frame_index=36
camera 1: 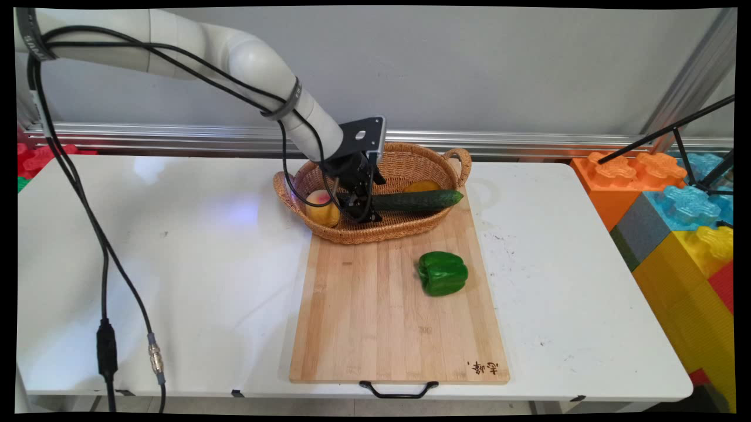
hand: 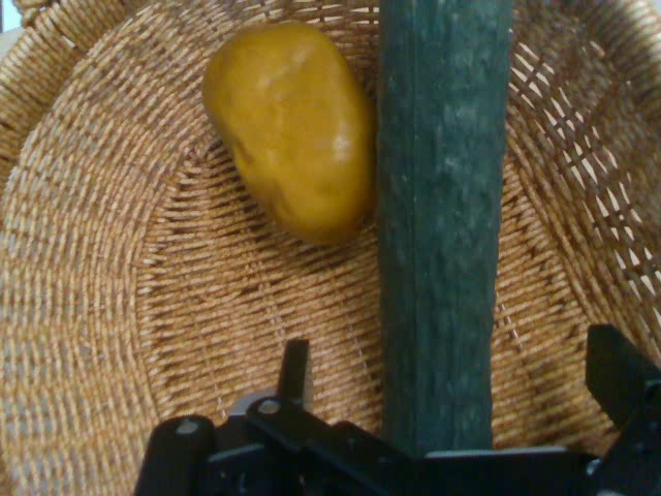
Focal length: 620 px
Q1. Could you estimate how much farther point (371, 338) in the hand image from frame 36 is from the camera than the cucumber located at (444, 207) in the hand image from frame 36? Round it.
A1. Close to 6cm.

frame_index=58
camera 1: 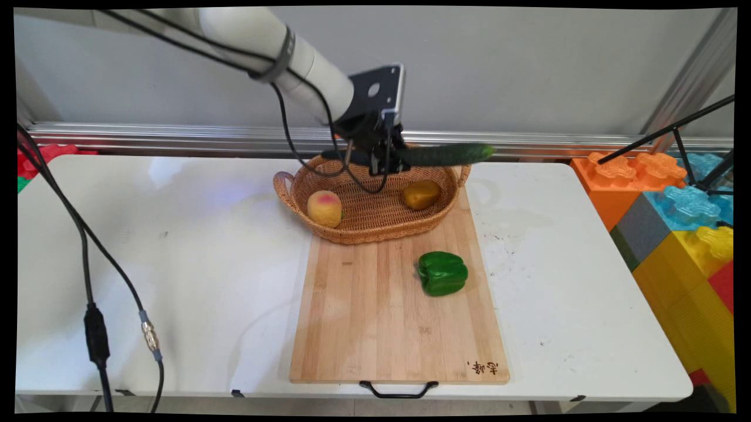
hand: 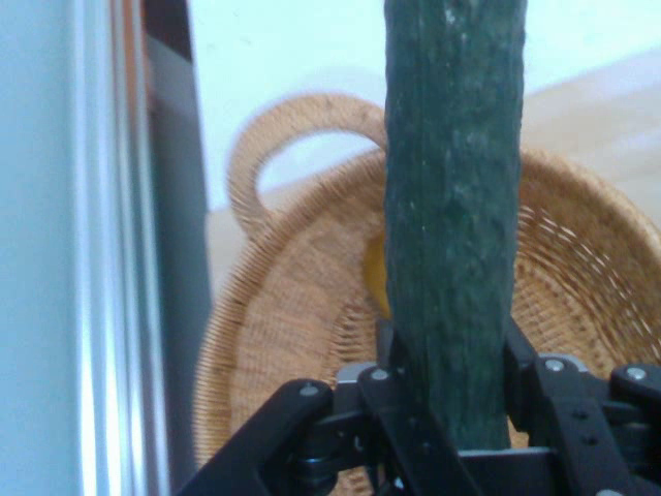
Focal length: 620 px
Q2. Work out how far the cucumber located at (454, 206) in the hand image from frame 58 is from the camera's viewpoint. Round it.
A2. That's 14cm.

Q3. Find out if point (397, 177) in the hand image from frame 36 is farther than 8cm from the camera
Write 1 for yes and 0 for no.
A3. 1

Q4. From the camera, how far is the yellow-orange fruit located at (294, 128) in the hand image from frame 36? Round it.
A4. 21cm, roughly.

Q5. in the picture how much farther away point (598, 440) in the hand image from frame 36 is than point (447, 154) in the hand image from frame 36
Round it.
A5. Roughly 4cm farther from the camera.

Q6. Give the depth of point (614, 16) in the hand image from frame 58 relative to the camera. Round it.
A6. Estimated at 36cm.

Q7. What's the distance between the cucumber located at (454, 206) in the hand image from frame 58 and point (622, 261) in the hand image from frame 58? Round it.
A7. It comes to 19cm.

